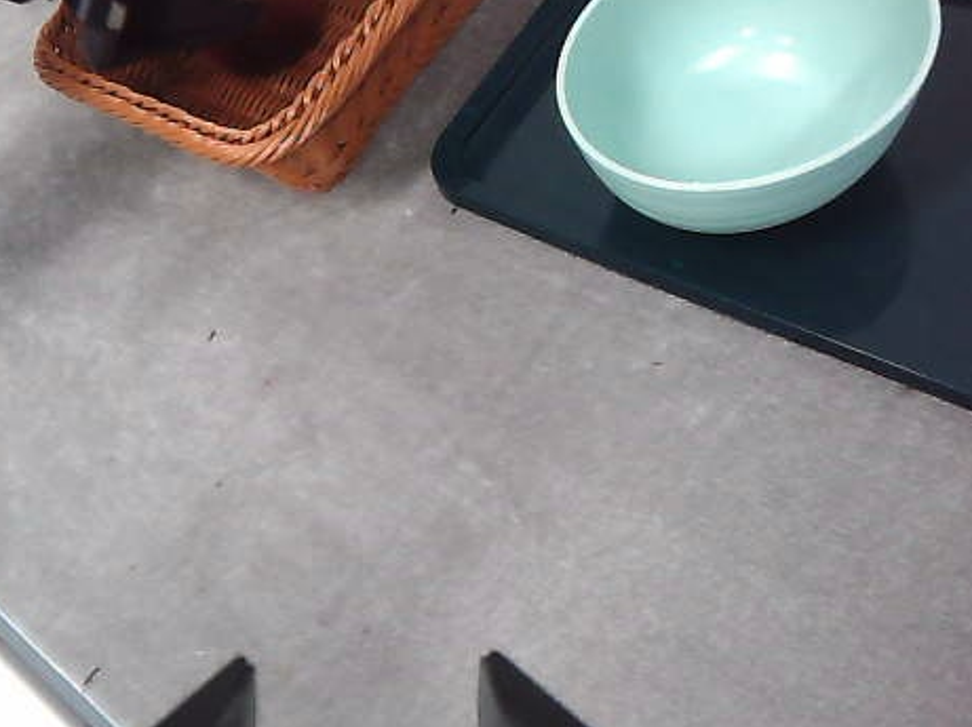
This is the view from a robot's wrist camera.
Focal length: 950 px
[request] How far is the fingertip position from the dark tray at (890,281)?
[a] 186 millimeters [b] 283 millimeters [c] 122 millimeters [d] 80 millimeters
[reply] [b]
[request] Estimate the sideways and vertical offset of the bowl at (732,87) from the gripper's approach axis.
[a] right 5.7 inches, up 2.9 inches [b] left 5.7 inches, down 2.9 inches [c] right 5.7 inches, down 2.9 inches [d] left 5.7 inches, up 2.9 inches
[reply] [a]
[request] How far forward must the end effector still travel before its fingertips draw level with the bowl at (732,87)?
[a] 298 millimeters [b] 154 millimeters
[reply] [a]
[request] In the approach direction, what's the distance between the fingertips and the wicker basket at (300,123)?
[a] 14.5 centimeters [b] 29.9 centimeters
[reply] [b]
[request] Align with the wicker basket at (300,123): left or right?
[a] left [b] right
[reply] [a]
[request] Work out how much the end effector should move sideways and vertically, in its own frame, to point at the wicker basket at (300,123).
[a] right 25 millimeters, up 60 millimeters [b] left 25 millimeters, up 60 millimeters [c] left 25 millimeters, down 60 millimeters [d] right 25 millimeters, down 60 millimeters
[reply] [b]
